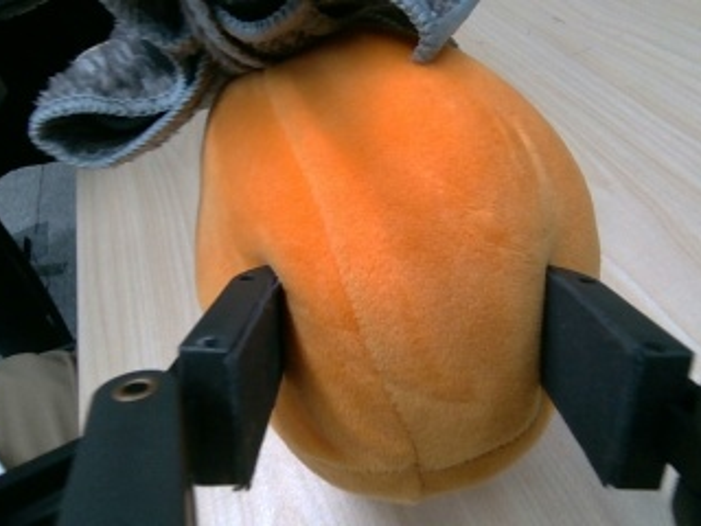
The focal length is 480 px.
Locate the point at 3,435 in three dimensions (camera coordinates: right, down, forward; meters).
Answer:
(-0.202, 0.100, 0.280)

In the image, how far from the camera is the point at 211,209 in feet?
0.360

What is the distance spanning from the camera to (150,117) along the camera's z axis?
12.9 cm

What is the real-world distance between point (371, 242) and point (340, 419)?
3.3 cm

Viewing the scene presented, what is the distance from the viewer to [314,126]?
3.71 inches

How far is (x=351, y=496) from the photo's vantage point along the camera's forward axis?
0.160 metres

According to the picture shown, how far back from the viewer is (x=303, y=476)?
6.58 inches

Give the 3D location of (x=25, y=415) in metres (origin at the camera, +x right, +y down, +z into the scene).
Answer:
(-0.194, 0.091, 0.288)

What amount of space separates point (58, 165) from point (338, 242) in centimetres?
177.1

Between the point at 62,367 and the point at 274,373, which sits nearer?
the point at 274,373

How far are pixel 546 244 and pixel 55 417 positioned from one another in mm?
306

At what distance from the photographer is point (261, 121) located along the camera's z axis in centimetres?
9.7

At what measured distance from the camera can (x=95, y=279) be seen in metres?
0.248

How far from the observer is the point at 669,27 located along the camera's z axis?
0.997ft

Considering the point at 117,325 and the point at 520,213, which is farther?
the point at 117,325

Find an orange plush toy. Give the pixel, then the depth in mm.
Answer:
[393, 250], 82 mm

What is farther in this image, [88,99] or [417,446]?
[88,99]

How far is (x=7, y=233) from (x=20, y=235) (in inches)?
44.41
